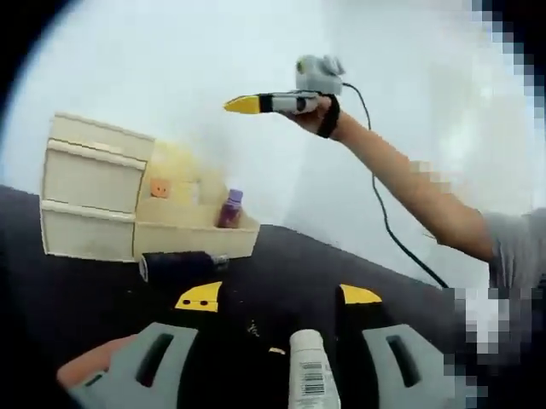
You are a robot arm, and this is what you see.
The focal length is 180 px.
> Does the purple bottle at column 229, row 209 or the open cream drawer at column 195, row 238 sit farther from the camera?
the purple bottle
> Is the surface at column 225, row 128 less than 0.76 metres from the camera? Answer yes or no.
yes
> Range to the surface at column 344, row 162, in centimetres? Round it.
63 centimetres
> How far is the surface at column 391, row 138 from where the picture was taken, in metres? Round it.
0.52 metres
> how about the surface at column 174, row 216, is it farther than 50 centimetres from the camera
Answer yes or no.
no
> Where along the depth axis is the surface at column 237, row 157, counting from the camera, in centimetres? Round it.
50 centimetres
